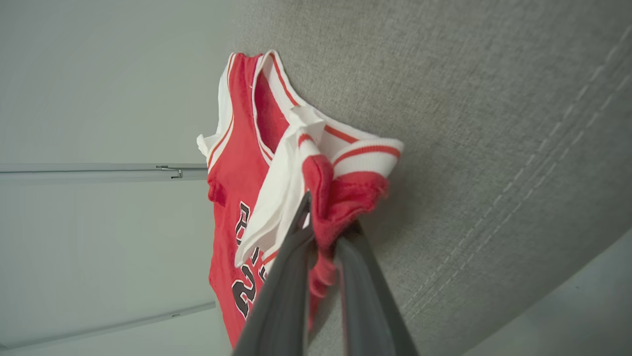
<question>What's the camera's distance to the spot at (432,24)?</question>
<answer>87 mm or so.</answer>
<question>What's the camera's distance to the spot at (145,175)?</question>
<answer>692 mm or so.</answer>
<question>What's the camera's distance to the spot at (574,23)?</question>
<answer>63 mm or so.</answer>
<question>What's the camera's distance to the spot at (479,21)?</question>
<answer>77 mm or so.</answer>
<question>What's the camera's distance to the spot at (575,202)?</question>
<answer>77 mm or so.</answer>
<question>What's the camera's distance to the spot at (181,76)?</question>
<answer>617 mm or so.</answer>
